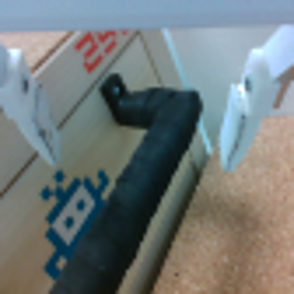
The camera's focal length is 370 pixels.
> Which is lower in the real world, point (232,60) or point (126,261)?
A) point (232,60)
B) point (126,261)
A)
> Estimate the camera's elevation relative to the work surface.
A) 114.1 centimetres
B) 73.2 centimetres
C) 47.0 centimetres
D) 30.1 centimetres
D)
